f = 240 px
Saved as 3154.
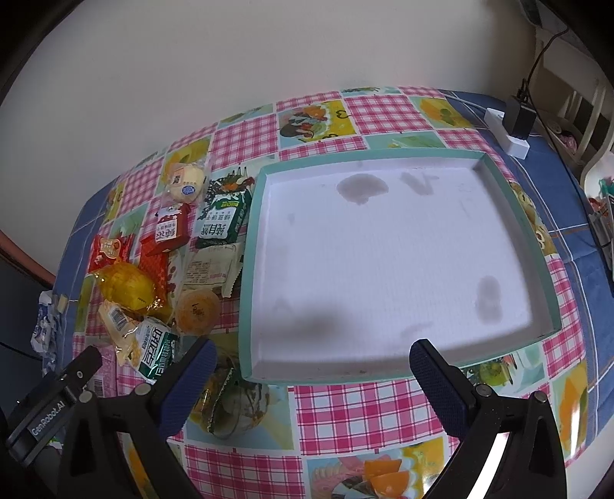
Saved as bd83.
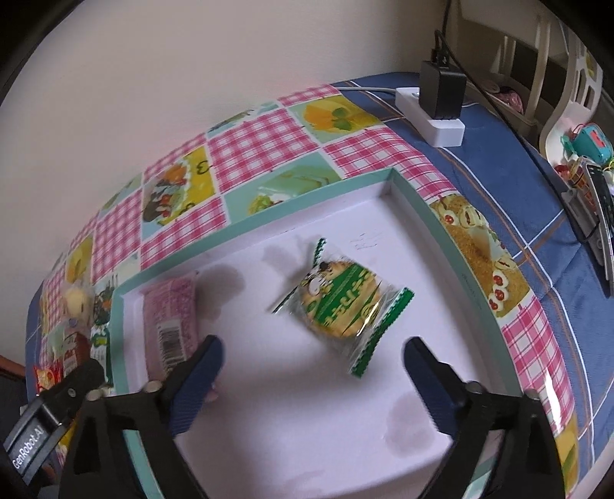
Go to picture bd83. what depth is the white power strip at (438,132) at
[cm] 19.8
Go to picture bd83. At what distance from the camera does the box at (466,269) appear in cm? 12.7
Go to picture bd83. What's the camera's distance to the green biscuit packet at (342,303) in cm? 13.8
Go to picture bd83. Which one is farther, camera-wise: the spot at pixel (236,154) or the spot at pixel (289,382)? spot at pixel (236,154)
